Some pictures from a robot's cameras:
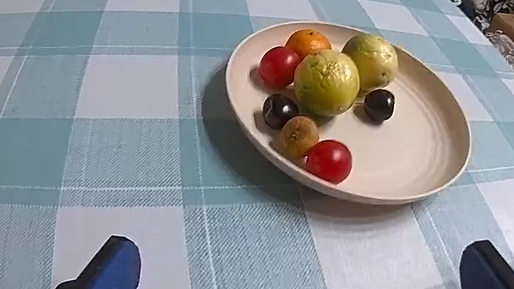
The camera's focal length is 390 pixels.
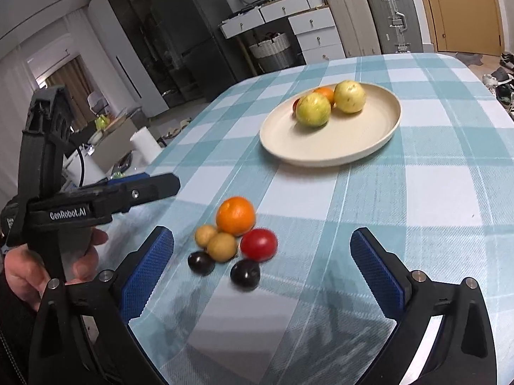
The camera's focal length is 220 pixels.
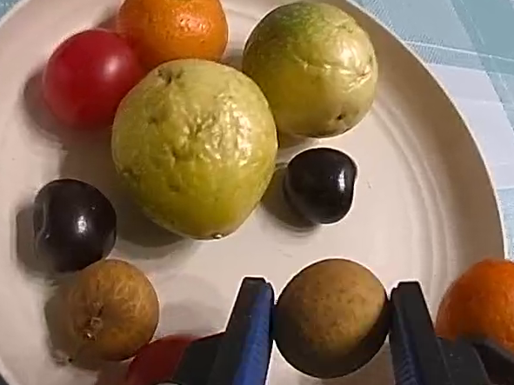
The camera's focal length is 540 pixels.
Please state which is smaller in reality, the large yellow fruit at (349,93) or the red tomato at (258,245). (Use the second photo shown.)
the red tomato
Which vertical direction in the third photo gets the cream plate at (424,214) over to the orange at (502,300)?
down
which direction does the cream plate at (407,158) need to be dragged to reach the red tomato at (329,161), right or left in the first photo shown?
left
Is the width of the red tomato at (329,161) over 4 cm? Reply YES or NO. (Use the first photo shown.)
NO
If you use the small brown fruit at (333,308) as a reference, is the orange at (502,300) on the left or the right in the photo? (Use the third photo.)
right
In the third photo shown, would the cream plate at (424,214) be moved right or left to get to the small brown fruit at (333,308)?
left
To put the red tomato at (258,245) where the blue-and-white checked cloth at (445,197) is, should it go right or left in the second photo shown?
right
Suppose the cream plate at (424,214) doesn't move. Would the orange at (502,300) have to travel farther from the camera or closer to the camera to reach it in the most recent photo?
farther
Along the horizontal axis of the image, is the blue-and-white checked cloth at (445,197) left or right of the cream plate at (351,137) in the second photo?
right
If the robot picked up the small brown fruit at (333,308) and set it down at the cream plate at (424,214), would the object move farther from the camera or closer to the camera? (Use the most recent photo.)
farther
